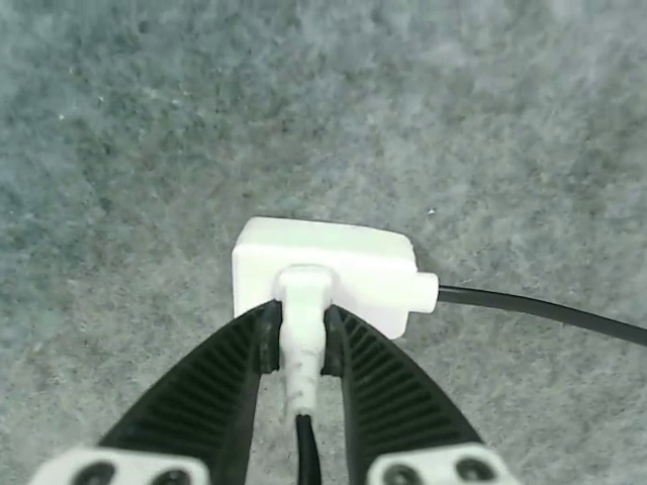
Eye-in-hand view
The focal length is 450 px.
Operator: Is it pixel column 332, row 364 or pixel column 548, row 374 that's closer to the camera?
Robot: pixel column 332, row 364
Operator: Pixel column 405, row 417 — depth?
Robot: I'd estimate 88 mm.
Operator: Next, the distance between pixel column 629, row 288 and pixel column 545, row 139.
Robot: 58 mm or so.
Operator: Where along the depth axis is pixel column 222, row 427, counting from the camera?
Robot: Roughly 86 mm.
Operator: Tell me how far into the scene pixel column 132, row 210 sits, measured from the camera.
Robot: Its depth is about 135 mm.
